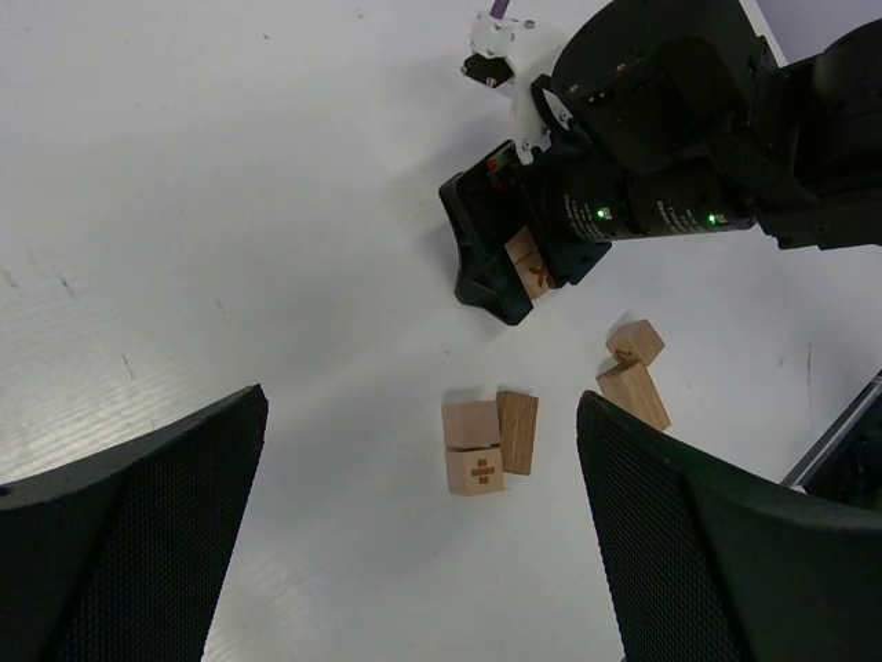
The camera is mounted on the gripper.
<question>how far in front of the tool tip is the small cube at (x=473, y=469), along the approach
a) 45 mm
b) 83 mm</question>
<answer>b</answer>
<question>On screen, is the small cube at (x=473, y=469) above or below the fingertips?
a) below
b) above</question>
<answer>a</answer>
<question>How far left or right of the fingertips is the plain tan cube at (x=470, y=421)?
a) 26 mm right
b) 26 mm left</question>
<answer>a</answer>
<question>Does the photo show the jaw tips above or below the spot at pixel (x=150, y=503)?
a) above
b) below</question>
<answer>a</answer>
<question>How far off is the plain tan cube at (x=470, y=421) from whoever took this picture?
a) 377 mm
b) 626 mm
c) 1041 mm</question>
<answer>a</answer>
